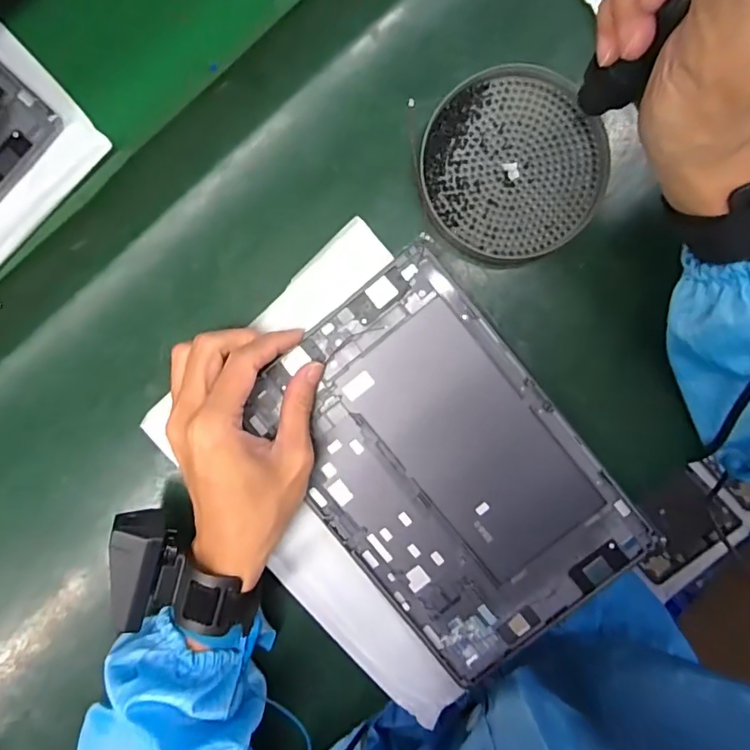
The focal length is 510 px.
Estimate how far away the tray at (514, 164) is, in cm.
31.8
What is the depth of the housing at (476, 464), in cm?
34.0
